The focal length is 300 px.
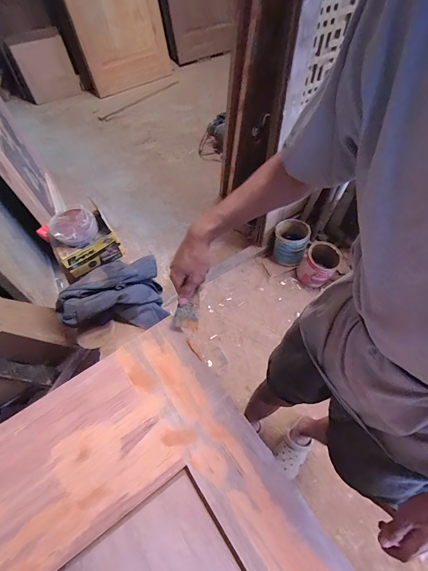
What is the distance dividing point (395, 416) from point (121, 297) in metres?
0.544

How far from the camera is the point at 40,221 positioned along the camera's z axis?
160.9 centimetres

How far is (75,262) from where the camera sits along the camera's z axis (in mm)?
708

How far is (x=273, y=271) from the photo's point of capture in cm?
172.6

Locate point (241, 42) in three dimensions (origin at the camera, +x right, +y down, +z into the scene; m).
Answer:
(0.117, -1.050, 1.302)

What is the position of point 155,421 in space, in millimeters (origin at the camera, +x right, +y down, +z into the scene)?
(-91, 209, 464)

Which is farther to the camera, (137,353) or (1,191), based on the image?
(1,191)

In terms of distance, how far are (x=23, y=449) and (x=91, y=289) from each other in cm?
33.0

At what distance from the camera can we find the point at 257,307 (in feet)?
5.318

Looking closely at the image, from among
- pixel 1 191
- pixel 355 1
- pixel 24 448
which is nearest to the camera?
pixel 24 448

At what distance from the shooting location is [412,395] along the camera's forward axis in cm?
37.5

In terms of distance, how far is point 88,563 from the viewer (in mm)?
381

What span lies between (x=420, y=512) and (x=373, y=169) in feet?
1.483

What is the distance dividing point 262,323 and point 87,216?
109.7 cm

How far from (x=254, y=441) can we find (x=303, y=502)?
0.096 meters

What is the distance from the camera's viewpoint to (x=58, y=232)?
0.648 metres

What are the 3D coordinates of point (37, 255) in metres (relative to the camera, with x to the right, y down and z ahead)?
(-0.934, -0.156, 1.591)

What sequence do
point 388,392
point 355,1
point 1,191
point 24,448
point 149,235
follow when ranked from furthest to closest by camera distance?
point 149,235
point 1,191
point 355,1
point 24,448
point 388,392

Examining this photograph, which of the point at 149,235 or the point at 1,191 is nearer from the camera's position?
the point at 1,191

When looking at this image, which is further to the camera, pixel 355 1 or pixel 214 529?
pixel 355 1

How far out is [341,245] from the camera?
1746 millimetres

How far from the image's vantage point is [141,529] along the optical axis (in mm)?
398

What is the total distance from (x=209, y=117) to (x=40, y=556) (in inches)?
111.45
